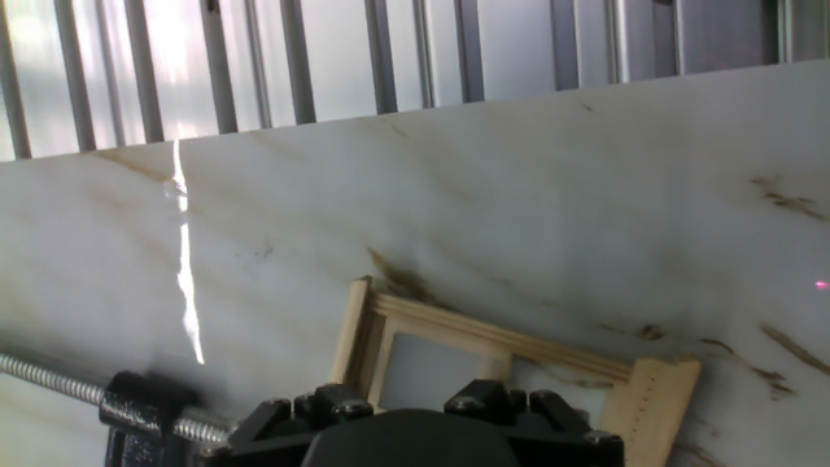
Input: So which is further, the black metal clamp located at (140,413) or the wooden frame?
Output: black metal clamp
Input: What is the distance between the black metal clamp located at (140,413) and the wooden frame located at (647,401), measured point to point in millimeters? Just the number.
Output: 233
